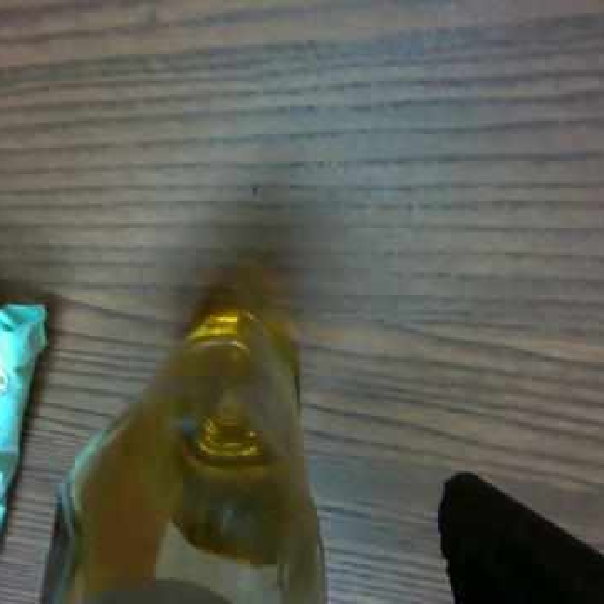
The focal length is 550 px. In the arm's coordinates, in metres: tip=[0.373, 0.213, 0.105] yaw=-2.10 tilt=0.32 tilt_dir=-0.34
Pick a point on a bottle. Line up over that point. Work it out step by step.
Bottle: at (187, 527)
Where the gripper would land: (230, 499)
Gap right in the picture ≈ -0.004 m
Gap up in the picture ≈ 0.008 m (measured in the arm's xy plane; from this camera angle, the point appears below the landing spot)
Picture right, in the arm's axes = (cos(yaw), sin(yaw)) = (cos(-2.10), sin(-2.10)) = (-0.505, -0.863)
Picture up, in the arm's axes = (-sin(yaw), cos(yaw)) = (0.863, -0.505)
Move = gap right · picture right + gap up · picture up = -0.004 · (-0.505, -0.863) + 0.008 · (0.863, -0.505) = (0.009, -0.001) m
Target = tip + move = (0.373, 0.213) + (0.009, -0.001) = (0.382, 0.212) m
Length of the move = √(0.009² + (-0.001)²) = 0.009 m
Lined up before the move (within 0.02 m)? 0.009 < 0.02, so yes
